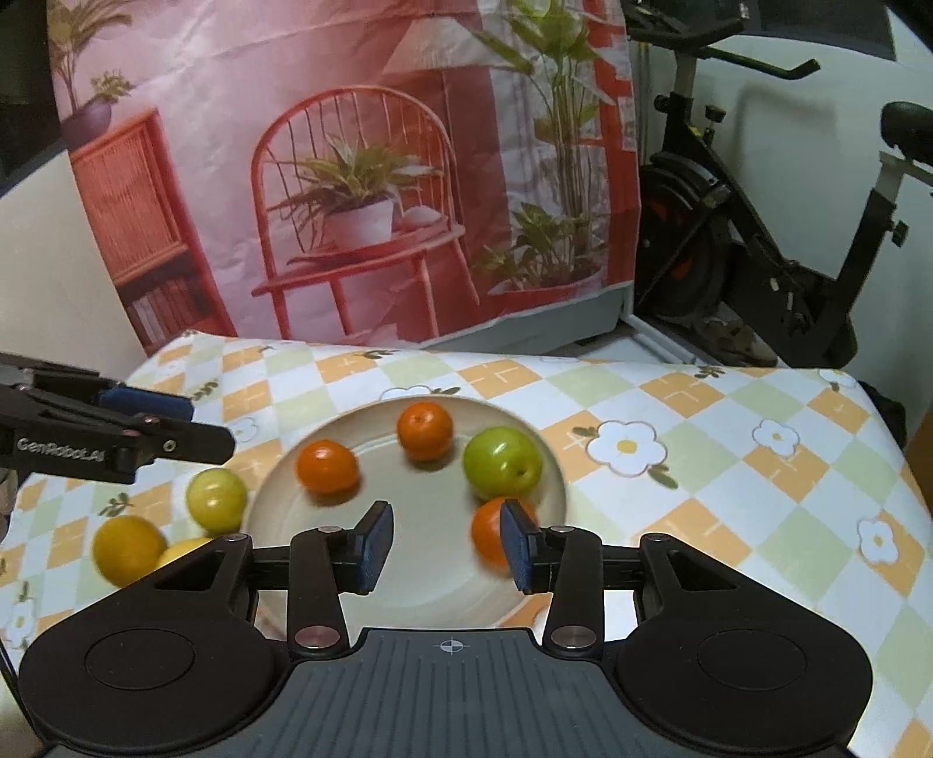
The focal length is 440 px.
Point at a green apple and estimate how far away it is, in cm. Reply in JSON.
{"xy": [502, 462], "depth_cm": 23.9}
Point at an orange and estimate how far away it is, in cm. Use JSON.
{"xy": [487, 531], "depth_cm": 21.9}
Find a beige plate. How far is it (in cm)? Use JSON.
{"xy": [431, 589], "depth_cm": 22.3}
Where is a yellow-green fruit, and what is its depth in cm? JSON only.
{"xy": [217, 499], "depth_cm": 26.1}
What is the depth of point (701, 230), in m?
0.913
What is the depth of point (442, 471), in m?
0.290
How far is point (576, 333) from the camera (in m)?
1.202
